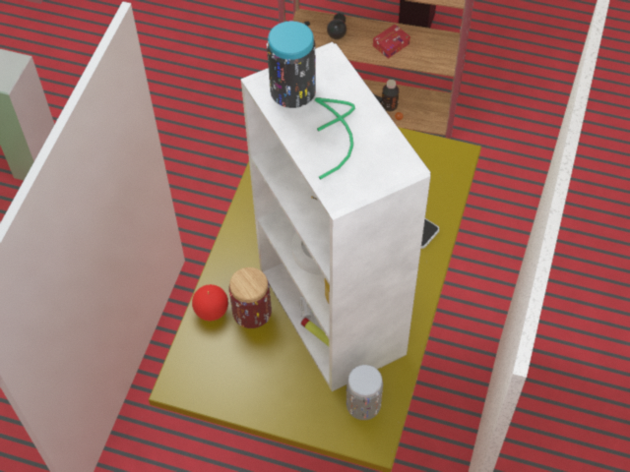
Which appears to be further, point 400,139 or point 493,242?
point 493,242

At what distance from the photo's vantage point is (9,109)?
3.327m

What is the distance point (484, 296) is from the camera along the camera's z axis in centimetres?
340.8

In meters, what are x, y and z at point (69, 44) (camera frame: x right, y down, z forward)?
(-0.898, -0.700, 3.999)

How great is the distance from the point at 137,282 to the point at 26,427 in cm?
61.9

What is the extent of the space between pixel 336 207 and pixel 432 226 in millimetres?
758

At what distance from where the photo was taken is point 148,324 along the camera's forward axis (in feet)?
10.740

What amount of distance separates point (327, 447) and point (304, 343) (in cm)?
23.2

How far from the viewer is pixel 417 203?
178.8cm

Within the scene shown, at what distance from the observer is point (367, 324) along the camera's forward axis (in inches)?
81.11

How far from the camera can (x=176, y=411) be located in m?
2.227

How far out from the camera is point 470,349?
10.856 feet

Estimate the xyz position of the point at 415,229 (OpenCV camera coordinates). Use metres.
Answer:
(0.171, -0.011, 1.857)

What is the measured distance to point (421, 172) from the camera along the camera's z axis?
5.718ft

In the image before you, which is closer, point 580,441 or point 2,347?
point 2,347

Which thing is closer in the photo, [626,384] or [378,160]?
[378,160]

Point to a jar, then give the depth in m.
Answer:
[364,392], 2.092 m

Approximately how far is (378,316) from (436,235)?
43.1cm
